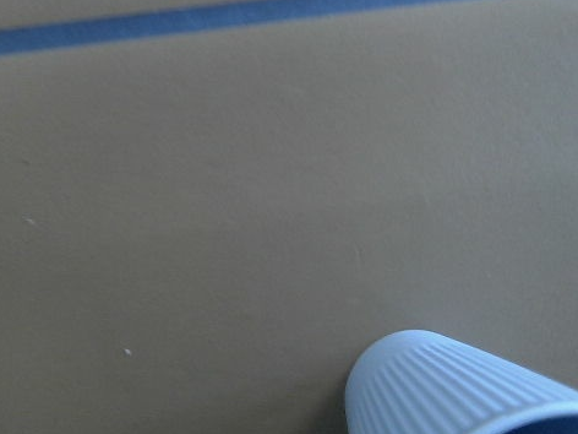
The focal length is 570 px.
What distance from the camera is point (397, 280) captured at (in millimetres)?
235

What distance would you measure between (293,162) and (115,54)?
81mm

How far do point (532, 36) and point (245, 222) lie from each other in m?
0.139

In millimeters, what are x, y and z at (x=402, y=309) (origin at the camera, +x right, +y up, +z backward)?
(46, -38, -236)

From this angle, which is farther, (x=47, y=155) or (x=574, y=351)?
(x=574, y=351)

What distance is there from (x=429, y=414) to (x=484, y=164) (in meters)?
0.116

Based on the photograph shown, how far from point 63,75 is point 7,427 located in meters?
0.140

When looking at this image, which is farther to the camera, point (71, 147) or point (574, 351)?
point (574, 351)

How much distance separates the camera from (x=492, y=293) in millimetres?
240

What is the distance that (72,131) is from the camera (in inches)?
8.57

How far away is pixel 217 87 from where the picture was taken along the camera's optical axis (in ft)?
0.732

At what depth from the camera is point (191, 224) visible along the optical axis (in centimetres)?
22.5

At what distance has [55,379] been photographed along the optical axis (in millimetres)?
222

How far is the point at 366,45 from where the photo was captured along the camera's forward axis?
0.751 feet

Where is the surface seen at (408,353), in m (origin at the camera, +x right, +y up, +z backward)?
(0.042, -0.049, -0.204)

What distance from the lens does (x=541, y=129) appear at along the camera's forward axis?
23.9cm

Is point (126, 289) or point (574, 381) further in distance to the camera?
point (574, 381)

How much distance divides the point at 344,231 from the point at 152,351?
0.091m

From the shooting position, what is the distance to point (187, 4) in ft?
0.722

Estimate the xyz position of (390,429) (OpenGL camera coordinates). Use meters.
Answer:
(0.030, -0.063, -0.171)

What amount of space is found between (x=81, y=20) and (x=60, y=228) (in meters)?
0.081
